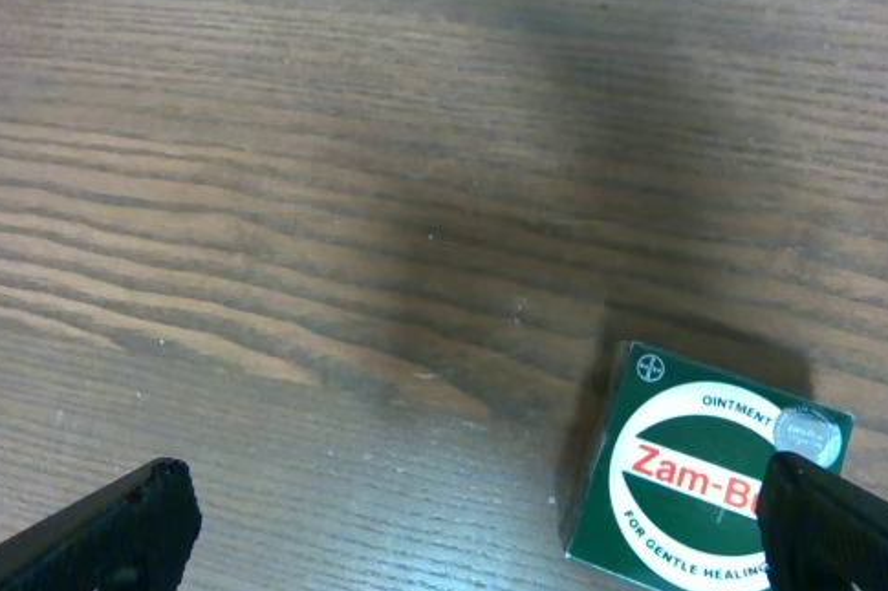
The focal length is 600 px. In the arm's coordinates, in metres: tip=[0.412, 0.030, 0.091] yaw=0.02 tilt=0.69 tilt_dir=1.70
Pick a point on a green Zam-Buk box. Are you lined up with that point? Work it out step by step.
Green Zam-Buk box: pixel (660, 524)
Where the gripper would land, going straight down: (486, 453)
Gap right in the picture ≈ 0.048 m
Gap up in the picture ≈ -0.017 m
Picture right, in the arm's axes = (cos(yaw), sin(yaw)) = (cos(0.02), sin(0.02)) = (1.000, 0.020)
Picture up, in the arm's axes = (-sin(yaw), cos(yaw)) = (-0.020, 1.000)
Move = gap right × picture right + gap up × picture up = 0.048 × (1.000, 0.020) + (-0.017) × (-0.020, 1.000) = (0.048, -0.016) m
New position = tip + move = (0.412, 0.030) + (0.048, -0.016) = (0.460, 0.014) m
Distance to move = √(0.048² + (-0.016)²) = 0.051 m
Lined up (within 0.02 m)? 0.051 ≥ 0.02, so no
